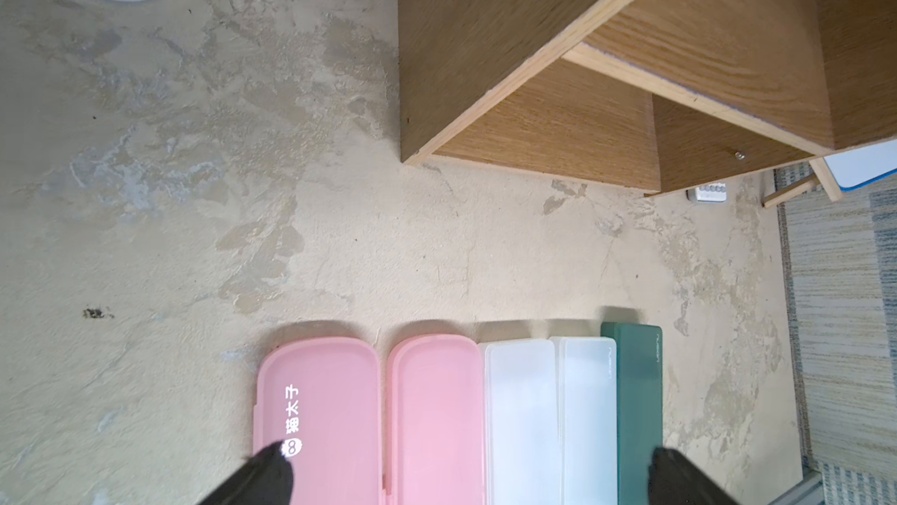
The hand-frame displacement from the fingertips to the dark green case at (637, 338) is 168 millimeters right, 162 millimeters down and 250 millimeters forward.
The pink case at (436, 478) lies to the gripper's left.
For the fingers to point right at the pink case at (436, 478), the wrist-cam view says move down.
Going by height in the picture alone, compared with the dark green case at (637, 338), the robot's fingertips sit lower.
